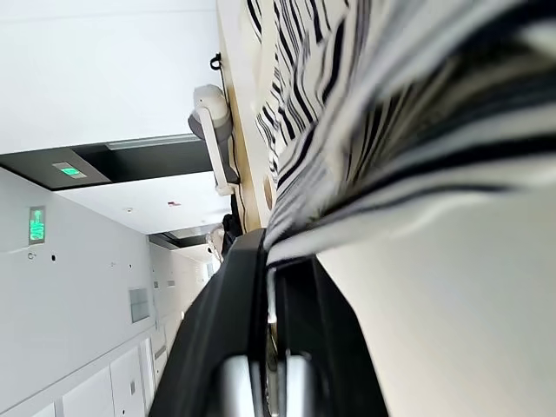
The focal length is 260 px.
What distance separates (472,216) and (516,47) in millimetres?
48

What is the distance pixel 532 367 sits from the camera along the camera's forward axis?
0.241ft

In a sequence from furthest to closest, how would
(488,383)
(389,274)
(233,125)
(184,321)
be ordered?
(233,125) > (389,274) > (488,383) > (184,321)

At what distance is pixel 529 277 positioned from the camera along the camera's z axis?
0.07 metres

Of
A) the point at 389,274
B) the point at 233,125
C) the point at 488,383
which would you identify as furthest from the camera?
the point at 233,125

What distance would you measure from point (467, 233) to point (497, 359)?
1.60 inches

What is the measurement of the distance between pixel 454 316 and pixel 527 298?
0.03m

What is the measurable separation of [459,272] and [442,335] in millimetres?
29

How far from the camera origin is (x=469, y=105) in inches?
3.23

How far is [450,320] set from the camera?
0.10 meters

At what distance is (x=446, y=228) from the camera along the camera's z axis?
0.308 ft

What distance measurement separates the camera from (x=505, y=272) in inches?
3.04

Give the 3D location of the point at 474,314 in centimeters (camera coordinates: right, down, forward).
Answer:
(6.6, 3.1, 8.8)

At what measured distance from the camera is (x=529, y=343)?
0.240ft

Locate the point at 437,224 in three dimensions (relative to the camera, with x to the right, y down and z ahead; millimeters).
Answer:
(59, 1, 97)

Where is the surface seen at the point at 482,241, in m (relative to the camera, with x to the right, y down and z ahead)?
(0.064, 0.006, 0.083)

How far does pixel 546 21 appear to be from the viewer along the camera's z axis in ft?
0.21

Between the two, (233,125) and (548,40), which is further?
(233,125)

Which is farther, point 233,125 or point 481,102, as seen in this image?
point 233,125

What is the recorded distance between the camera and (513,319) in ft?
0.25

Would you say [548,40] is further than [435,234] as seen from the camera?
No

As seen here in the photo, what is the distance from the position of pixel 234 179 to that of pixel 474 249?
2.309 feet

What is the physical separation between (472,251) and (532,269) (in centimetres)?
1.7
